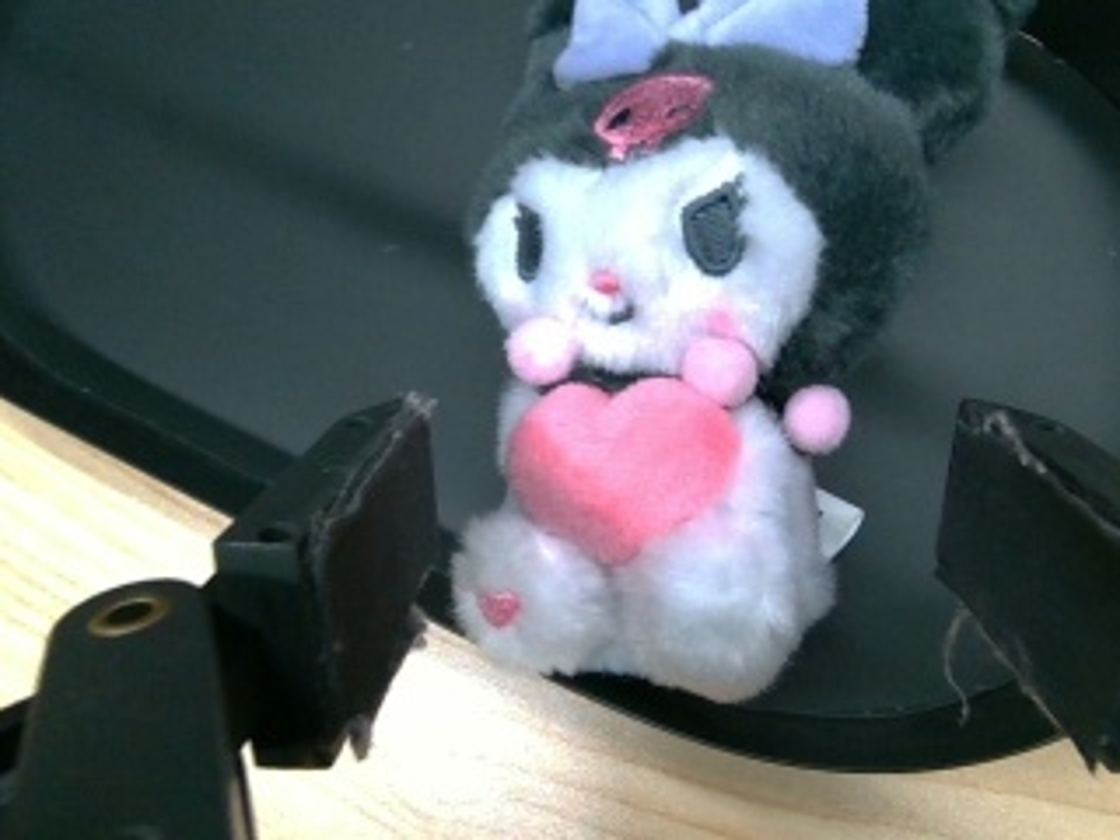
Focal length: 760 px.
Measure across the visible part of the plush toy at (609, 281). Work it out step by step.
True size ≈ 6.5 cm
Edges: (469, 235), (854, 362)
Size in the image = √((854 - 469)² + (362 - 235)²) = 405 px
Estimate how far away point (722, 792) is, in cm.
14.0
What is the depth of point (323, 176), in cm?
16.8
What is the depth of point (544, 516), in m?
0.102
